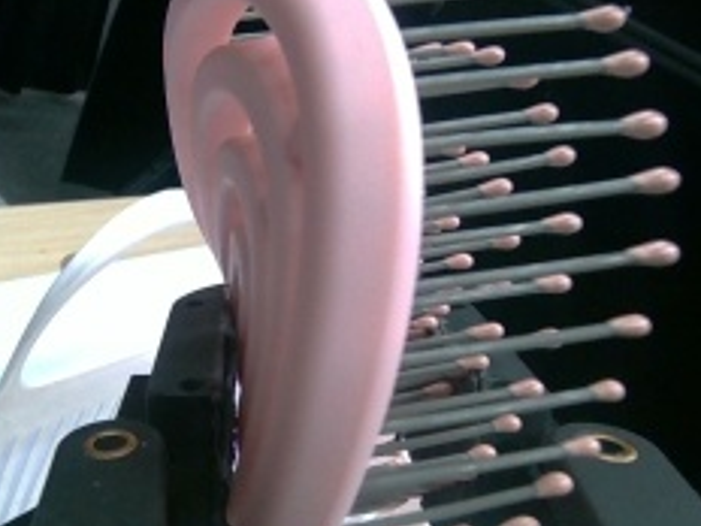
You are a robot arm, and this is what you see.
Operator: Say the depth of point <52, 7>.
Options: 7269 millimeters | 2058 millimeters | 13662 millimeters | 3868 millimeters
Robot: 2058 millimeters
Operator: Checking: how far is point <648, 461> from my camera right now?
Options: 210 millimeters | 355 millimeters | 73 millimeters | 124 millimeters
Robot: 73 millimeters
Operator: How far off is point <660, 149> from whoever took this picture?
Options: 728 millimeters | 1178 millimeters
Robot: 1178 millimeters
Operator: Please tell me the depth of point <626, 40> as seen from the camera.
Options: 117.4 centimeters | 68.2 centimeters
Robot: 117.4 centimeters
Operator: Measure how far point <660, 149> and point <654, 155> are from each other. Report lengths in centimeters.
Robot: 1.3 centimeters.
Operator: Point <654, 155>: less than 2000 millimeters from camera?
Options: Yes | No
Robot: Yes
